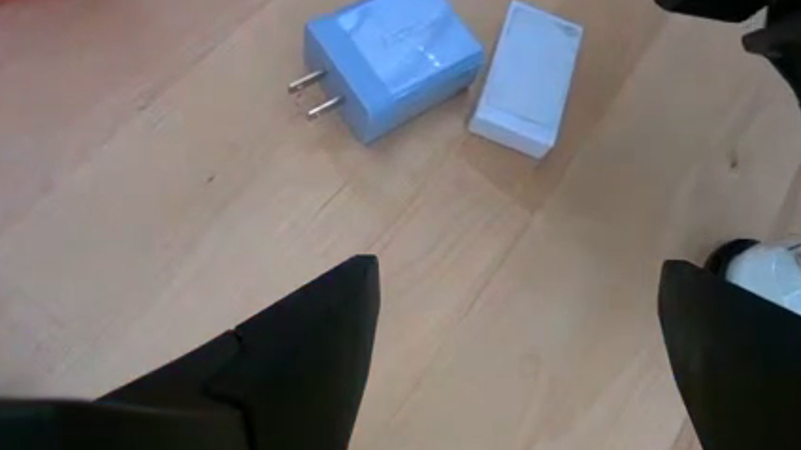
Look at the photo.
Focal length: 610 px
> Please state the horizontal and vertical adjustment that aligns the gripper's axis with the pale-blue block at column 392, row 48.
0.036 m to the left, 0.023 m up.
> Please state the horizontal and vertical adjustment that aligns the gripper's axis with the white rectangle at column 523, row 98.
0.015 m to the right, 0.000 m up.
> How far does the TCP still need to travel forward to reach the level of the pale-blue block at column 392, row 48?
0.136 m.
